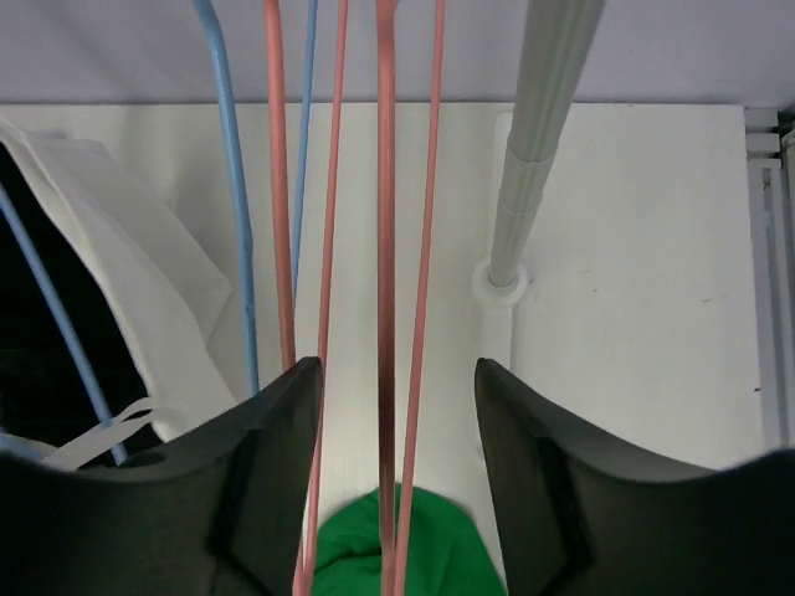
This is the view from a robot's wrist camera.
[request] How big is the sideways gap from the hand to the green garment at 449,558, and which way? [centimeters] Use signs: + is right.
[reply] 4.7
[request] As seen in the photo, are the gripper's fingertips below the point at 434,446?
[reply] no
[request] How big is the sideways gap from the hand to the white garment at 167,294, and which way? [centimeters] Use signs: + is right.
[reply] -16.5
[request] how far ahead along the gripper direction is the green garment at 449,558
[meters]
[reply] 0.031
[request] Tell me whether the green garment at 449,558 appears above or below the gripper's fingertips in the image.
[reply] below
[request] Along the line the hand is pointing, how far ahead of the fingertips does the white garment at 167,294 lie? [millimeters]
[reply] 146
